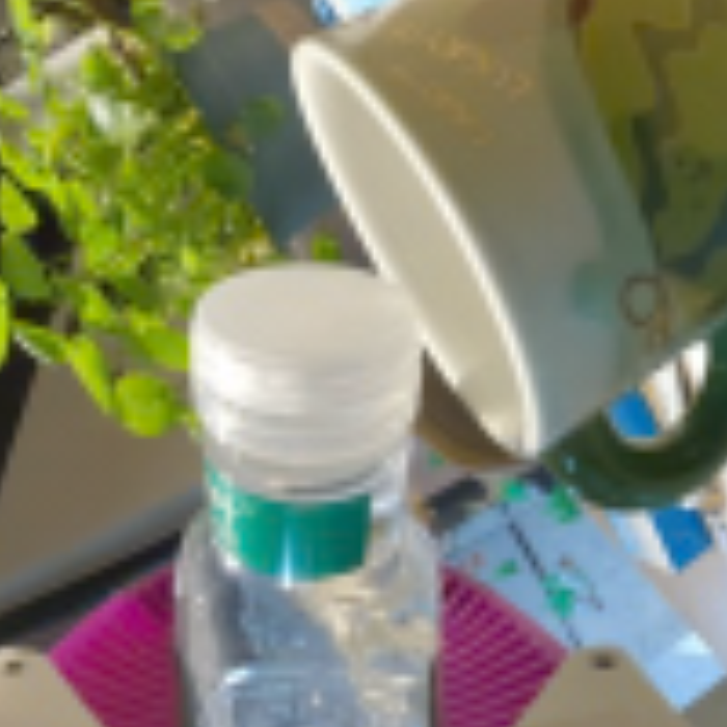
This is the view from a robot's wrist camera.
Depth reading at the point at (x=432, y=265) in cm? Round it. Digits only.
15
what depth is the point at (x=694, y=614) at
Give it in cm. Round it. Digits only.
34
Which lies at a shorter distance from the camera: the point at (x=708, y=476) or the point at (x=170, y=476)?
point at (x=708, y=476)
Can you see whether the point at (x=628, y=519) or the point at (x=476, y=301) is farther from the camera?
point at (x=628, y=519)
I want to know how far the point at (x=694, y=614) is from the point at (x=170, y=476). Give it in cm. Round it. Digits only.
171
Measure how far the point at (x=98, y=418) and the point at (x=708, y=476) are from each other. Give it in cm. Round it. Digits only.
262
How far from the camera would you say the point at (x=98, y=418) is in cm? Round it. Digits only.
247
